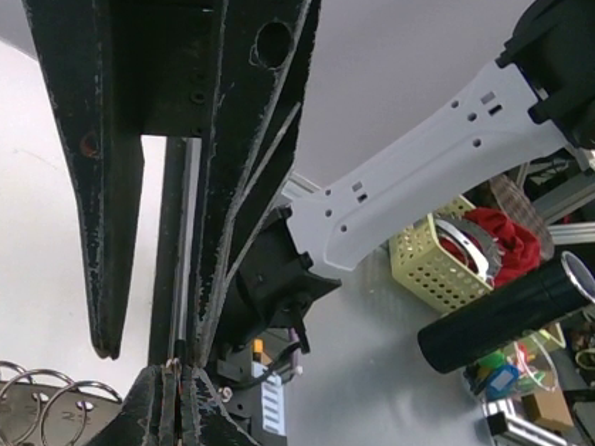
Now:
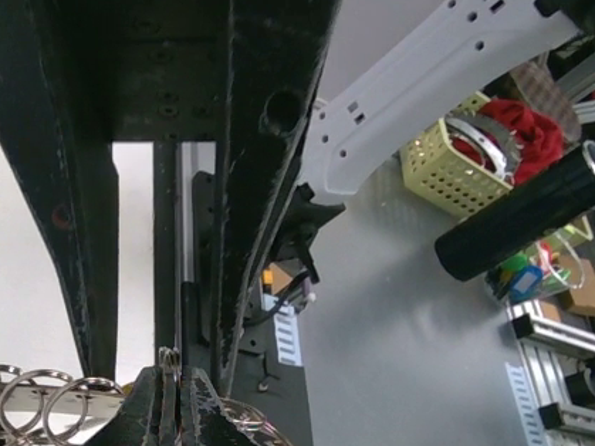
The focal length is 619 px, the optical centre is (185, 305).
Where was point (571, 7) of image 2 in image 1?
[560, 118]
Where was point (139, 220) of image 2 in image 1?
[141, 276]
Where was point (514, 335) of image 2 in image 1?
[489, 432]
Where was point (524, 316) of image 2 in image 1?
[499, 413]
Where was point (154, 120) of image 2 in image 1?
moved
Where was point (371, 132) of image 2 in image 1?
[372, 212]
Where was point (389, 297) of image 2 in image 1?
[372, 380]
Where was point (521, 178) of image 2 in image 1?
[501, 281]
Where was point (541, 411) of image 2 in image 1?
out of view
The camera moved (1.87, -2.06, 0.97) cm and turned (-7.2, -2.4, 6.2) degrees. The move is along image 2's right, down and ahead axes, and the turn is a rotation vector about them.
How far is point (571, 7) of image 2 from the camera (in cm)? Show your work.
Match in image 1: (560, 118)
Lens distortion: too large to triangulate
Depth ≈ 36.0 cm
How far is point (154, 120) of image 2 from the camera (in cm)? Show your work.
Match in image 1: it moved, so can't triangulate
Depth ≈ 16.3 cm
